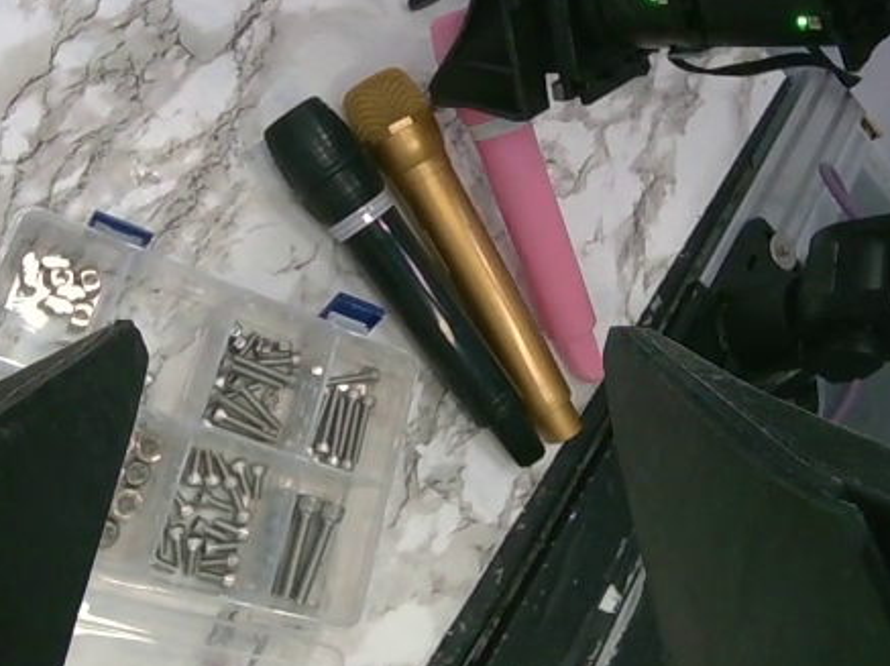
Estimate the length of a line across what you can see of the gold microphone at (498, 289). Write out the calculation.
Real size ≈ 22.8 cm
Endpoints: (369, 79), (579, 419)
Size in pixels = √((579 − 369)² + (419 − 79)²) = 400 px
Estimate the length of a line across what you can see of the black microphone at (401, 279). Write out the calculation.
Real size ≈ 23.2 cm
Endpoints: (289, 111), (525, 465)
Size in pixels = √((525 − 289)² + (465 − 111)²) = 425 px
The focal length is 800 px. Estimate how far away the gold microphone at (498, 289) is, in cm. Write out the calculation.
Distance from the camera = focal length × real size ÷ size in pixels = 800 × 22.8 ÷ 400 = 45.6 cm
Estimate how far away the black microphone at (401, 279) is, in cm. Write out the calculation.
Distance from the camera = focal length × real size ÷ size in pixels = 800 × 23.2 ÷ 425 = 43.7 cm
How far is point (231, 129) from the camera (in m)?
0.43
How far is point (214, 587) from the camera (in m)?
0.36
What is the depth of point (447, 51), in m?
0.44
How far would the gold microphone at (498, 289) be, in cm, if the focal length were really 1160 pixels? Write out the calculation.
Distance from the camera = focal length × real size ÷ size in pixels = 1160 × 22.8 ÷ 400 = 66.1 cm
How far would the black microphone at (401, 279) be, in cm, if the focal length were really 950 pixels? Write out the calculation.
Distance from the camera = focal length × real size ÷ size in pixels = 950 × 23.2 ÷ 425 = 51.9 cm
